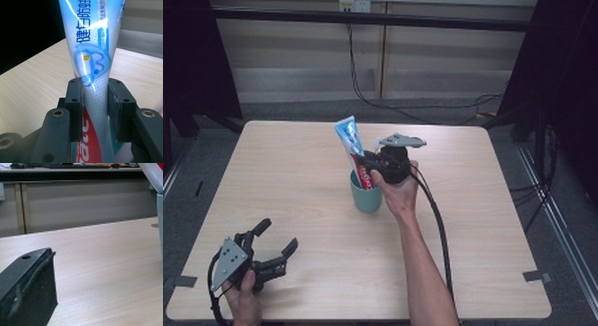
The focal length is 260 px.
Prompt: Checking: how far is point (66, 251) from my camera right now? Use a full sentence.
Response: From where the picture was taken, point (66, 251) is about 1.4 ft away.

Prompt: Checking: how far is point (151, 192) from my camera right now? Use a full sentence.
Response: From where the picture was taken, point (151, 192) is about 6.1 ft away.

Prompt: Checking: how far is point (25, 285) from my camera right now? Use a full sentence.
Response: From where the picture was taken, point (25, 285) is about 0.3 ft away.

